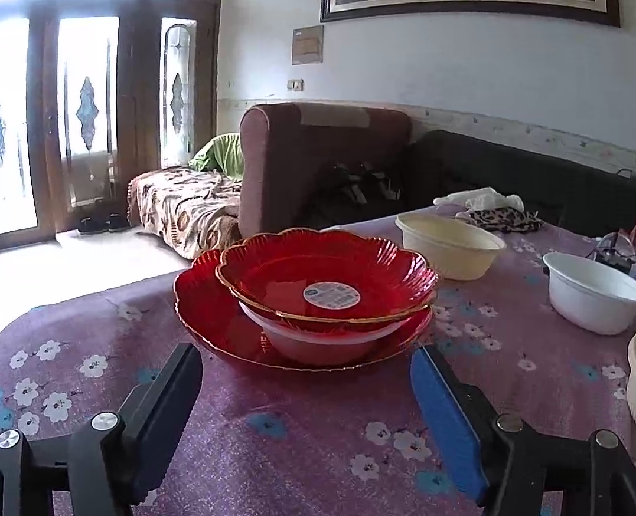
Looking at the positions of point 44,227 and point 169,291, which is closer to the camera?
point 169,291

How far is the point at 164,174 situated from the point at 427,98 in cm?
194.9

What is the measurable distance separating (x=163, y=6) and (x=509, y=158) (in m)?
3.041

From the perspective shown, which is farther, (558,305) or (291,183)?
(291,183)

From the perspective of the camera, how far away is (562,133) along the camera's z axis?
4.560ft

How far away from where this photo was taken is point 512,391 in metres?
0.244

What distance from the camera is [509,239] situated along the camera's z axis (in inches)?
22.49

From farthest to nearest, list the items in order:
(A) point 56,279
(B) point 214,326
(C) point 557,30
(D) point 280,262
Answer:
(A) point 56,279 > (C) point 557,30 > (D) point 280,262 > (B) point 214,326

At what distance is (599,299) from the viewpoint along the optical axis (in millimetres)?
275

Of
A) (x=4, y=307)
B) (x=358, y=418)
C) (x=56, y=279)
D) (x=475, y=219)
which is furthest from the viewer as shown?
(x=56, y=279)

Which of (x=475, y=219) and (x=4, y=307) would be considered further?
(x=4, y=307)

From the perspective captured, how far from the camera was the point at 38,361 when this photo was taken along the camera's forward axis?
0.212 m

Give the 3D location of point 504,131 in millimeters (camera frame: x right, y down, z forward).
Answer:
(964, -643, 1609)

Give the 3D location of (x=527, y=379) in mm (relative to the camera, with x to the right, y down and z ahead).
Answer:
(176, 102, 256)

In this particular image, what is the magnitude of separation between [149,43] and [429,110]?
2424mm

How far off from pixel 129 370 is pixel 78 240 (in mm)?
2707

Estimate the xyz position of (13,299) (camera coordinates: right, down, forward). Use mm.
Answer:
(-1727, 249, 1513)

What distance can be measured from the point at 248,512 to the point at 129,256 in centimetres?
232.6

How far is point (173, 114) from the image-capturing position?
116.57 inches

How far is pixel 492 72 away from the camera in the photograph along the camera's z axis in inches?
60.84

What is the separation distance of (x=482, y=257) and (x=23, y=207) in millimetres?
3123

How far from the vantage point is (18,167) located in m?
2.038

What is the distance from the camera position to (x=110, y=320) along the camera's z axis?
0.281 metres
